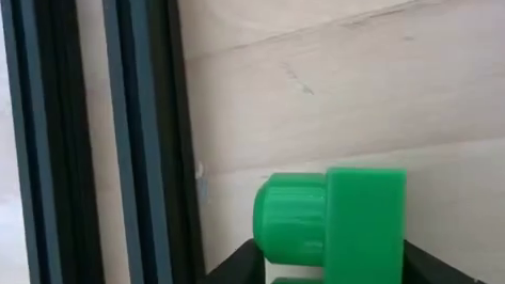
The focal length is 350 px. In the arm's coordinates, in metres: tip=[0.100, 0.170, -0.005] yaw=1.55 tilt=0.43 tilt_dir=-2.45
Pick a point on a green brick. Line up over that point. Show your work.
Green brick: pixel (343, 262)
Going straight down, the gripper lands at: (321, 250)
Error right in the image ≈ 0.010 m
Error up in the image ≈ 0.002 m
Image right, in the arm's axes = (cos(yaw), sin(yaw)) = (cos(1.55), sin(1.55)) = (0.021, 1.000)
Image up, in the arm's axes = (-sin(yaw), cos(yaw)) = (-1.000, 0.021)
Move = error right * image right + error up * image up = 0.010 * (0.021, 1.000) + 0.002 * (-1.000, 0.021) = (-0.002, 0.010) m
Target = tip + move = (0.100, 0.170) + (-0.002, 0.010) = (0.098, 0.180) m
Length of the move = sqrt((-0.002)^2 + 0.010^2) = 0.010 m
Lined up already (within 0.02 m)? 0.010 < 0.02, so yes
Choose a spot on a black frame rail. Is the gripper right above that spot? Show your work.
Black frame rail: pixel (150, 154)
Going straight down, the gripper lands at: (321, 250)
Error right in the image ≈ -0.060 m
Error up in the image ≈ 0.031 m
Image right, in the arm's axes = (cos(yaw), sin(yaw)) = (cos(1.55), sin(1.55)) = (0.021, 1.000)
Image up, in the arm's axes = (-sin(yaw), cos(yaw)) = (-1.000, 0.021)
Move = error right * image right + error up * image up = -0.060 * (0.021, 1.000) + 0.031 * (-1.000, 0.021) = (-0.032, -0.059) m
Target = tip + move = (0.100, 0.170) + (-0.032, -0.059) = (0.068, 0.111) m
Length of the move = sqrt((-0.032)^2 + (-0.059)^2) = 0.067 m
Lined up (within 0.02 m)? 0.067 >= 0.02, so no
